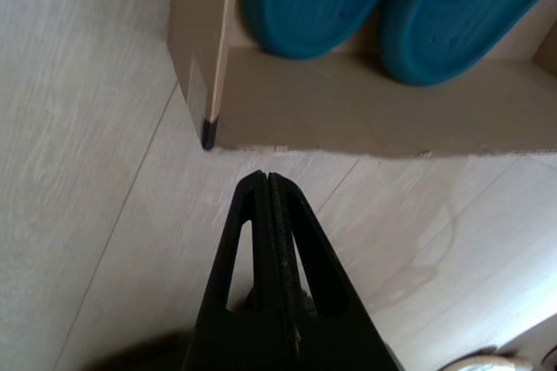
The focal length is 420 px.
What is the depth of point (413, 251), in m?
0.53
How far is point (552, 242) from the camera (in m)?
0.60
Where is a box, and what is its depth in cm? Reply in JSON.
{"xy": [326, 103], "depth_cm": 26.1}
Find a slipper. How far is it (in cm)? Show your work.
Location: (309, 4)
Opposite edges: (243, 12), (370, 12)
Apparent span = 370 - 243 = 127 px
Real span ≈ 8.3 cm
Depth = focal length · real span / apparent span = 420 · 8.3 / 127 = 27.4 cm
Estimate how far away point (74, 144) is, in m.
0.33
